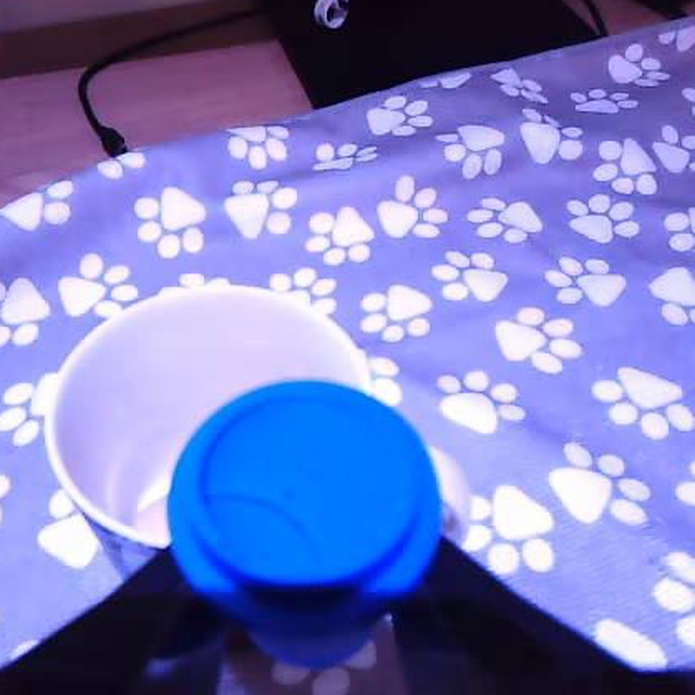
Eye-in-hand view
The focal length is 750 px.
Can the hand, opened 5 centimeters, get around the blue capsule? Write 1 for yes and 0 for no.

1

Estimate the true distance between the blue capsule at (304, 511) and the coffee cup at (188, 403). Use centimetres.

They're about 14.5 centimeters apart.

